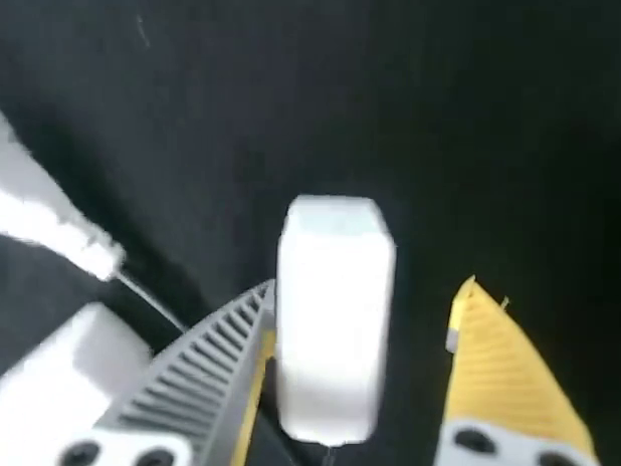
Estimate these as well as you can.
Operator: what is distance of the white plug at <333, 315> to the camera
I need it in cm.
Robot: 10.0
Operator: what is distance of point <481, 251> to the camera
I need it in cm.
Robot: 12.1
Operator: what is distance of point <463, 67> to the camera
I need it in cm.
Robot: 10.9
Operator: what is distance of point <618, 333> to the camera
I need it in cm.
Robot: 12.8
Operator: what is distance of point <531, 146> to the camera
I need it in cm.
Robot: 11.4
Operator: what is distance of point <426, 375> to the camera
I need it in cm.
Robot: 13.0
